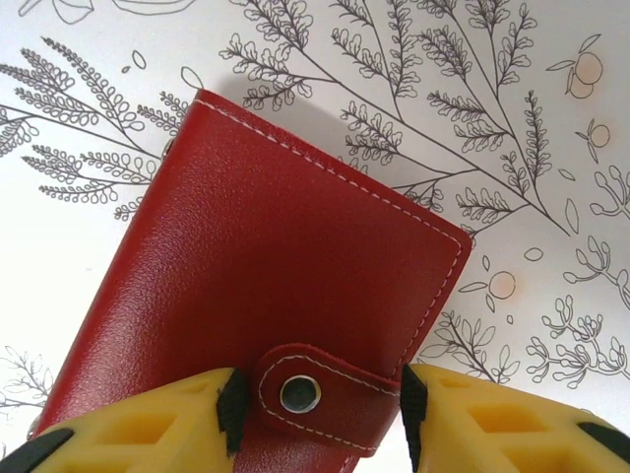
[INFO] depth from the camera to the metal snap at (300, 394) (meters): 0.090
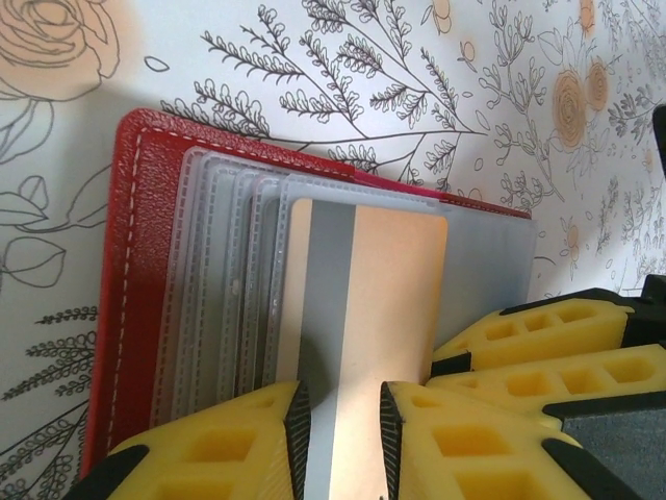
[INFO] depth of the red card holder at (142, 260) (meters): 0.076
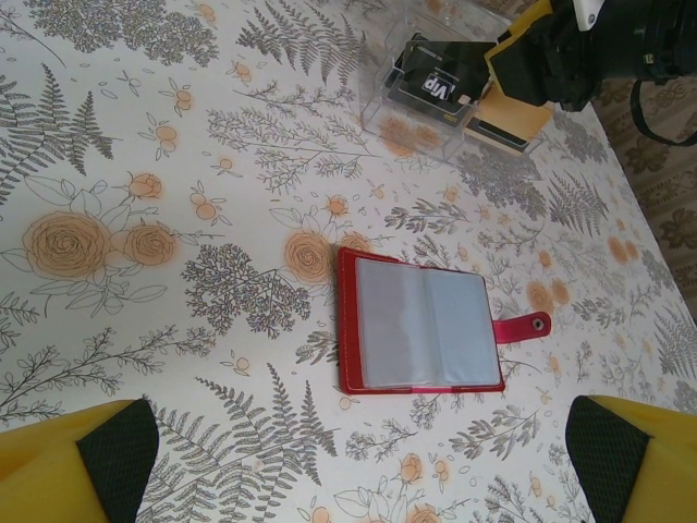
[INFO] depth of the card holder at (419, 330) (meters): 0.323
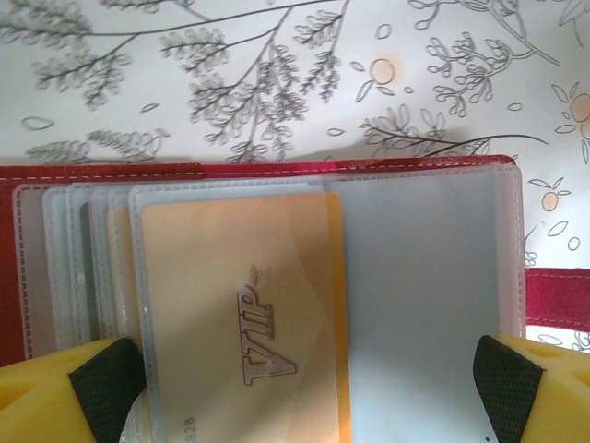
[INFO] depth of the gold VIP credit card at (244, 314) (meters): 0.097
